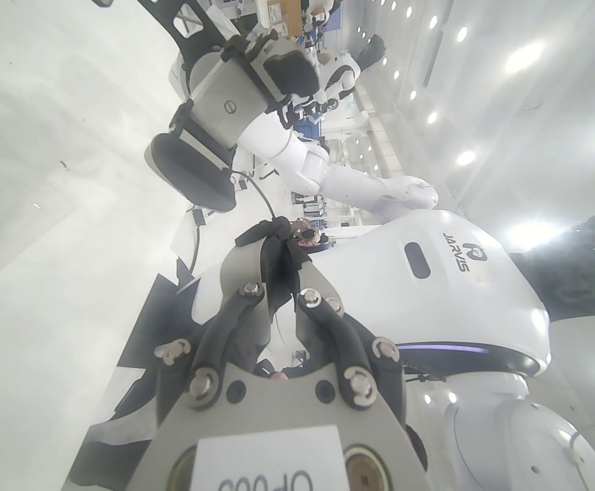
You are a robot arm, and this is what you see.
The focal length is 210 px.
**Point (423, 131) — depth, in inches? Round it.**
The depth is 192 inches.

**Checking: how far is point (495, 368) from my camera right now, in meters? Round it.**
Roughly 0.29 meters from the viewpoint.

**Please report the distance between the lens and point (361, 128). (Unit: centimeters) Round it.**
562 centimeters.

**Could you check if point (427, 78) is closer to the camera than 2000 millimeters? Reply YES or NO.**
NO

